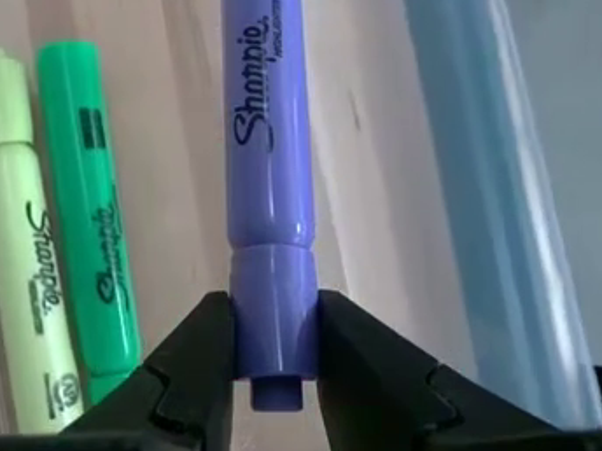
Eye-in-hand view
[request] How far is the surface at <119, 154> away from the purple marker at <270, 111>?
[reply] The distance is about 8.5 cm.
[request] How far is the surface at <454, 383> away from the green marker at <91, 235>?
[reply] The distance is about 10.9 cm.
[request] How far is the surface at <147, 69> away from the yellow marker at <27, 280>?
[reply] The distance is about 7.9 cm.
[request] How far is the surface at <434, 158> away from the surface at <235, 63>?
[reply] The distance is about 12.7 cm.
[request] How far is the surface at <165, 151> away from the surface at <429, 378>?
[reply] The distance is about 12.9 cm.
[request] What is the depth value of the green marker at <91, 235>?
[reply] 14.9 cm.
